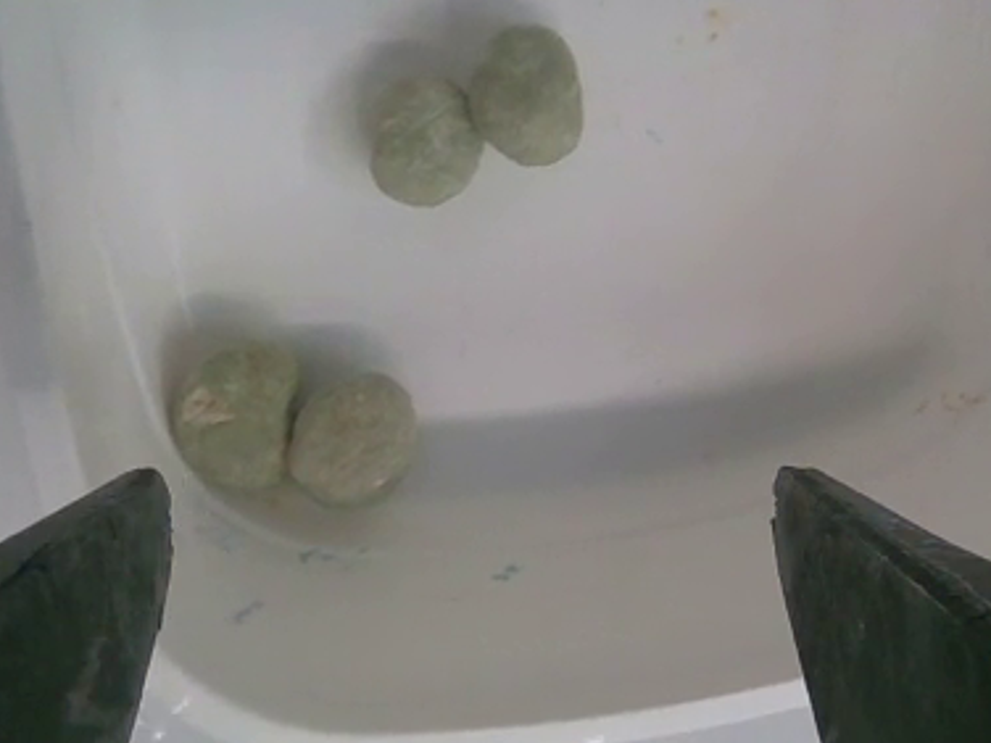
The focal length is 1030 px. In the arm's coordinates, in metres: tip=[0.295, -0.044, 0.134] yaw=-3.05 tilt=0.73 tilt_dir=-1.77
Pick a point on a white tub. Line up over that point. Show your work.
White tub: pixel (936, 17)
Going straight down, the gripper lands at: (368, 367)
Offset right in the picture ≈ 0.163 m
Offset up in the picture ≈ 0.087 m
Picture right, in the arm's axes = (cos(yaw), sin(yaw)) = (cos(-3.05), sin(-3.05)) = (-0.996, -0.091)
Picture up, in the arm's axes = (-sin(yaw), cos(yaw)) = (0.091, -0.996)
Move = offset right × picture right + offset up × picture up = 0.163 × (-0.996, -0.091) + 0.087 × (0.091, -0.996) = (-0.154, -0.101) m
Goal = tip + move = (0.295, -0.044) + (-0.154, -0.101) = (0.141, -0.145) m
Distance to move = √((-0.154)² + (-0.101)²) = 0.184 m
Lined up already (within 0.02 m)? 0.184 ≥ 0.02, so no
